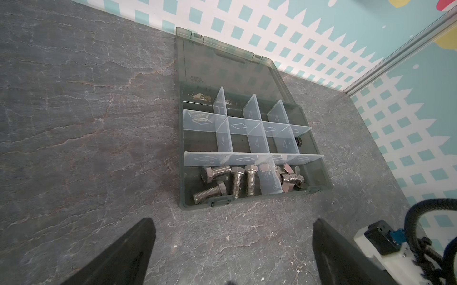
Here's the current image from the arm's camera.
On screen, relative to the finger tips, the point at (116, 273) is lower.
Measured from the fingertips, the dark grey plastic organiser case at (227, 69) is 39.4 centimeters away.
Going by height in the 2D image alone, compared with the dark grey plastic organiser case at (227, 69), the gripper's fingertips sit lower.
